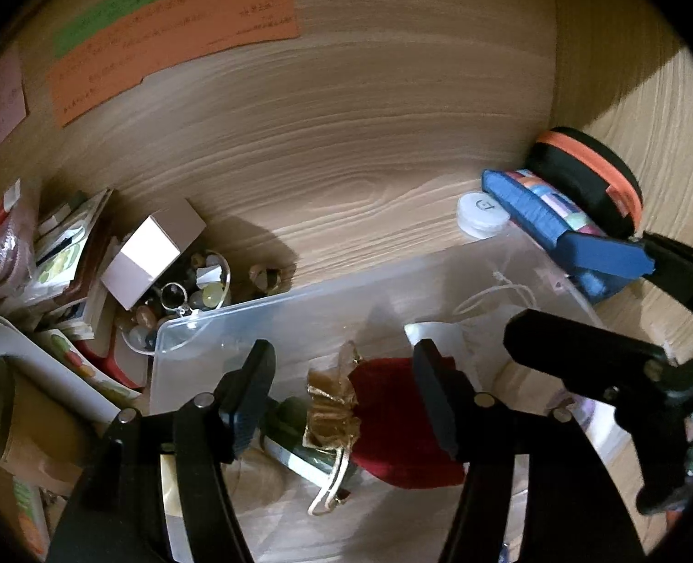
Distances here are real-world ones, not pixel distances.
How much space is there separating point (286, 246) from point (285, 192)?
57 millimetres

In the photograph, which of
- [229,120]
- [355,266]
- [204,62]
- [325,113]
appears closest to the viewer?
[204,62]

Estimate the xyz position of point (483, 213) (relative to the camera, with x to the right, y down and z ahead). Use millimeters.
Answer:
(154, -75, 280)

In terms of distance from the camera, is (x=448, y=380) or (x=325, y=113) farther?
(x=325, y=113)

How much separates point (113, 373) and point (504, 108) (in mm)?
459

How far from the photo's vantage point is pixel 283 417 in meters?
0.139

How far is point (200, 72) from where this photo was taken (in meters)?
0.140

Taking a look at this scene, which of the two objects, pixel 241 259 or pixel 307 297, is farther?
pixel 241 259

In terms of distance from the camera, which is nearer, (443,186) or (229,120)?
(229,120)

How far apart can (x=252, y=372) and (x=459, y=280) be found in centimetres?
15.8

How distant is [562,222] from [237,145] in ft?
0.983

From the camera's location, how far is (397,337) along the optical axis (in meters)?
0.213

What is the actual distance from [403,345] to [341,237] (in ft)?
0.438

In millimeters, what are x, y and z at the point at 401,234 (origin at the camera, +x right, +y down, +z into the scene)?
(62, -52, 308)

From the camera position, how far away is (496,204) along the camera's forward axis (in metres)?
0.287

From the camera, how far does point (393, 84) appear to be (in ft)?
0.642

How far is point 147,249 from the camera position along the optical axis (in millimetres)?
149

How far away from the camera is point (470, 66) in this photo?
0.638 feet

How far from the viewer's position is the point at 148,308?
0.166m

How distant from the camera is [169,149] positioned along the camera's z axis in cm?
17.0

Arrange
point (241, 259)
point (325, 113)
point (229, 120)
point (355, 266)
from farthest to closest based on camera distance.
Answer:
point (355, 266)
point (241, 259)
point (325, 113)
point (229, 120)

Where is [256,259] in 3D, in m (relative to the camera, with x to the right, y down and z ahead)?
(-0.089, -0.022, 0.268)

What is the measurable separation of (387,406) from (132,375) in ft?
0.653
